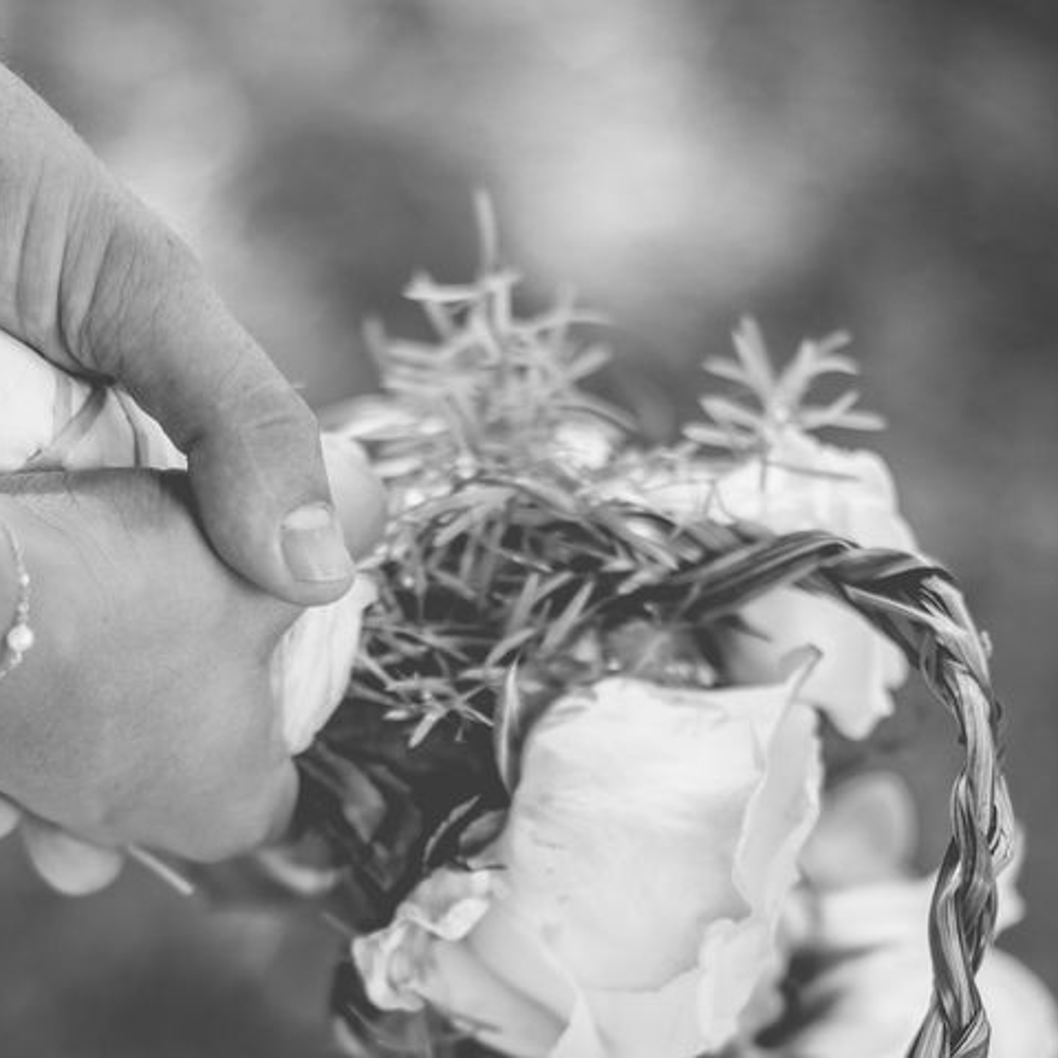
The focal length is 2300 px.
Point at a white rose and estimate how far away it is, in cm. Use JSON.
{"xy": [801, 613], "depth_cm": 48.0}
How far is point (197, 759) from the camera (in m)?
0.433
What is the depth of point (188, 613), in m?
0.414
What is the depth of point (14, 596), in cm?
37.9
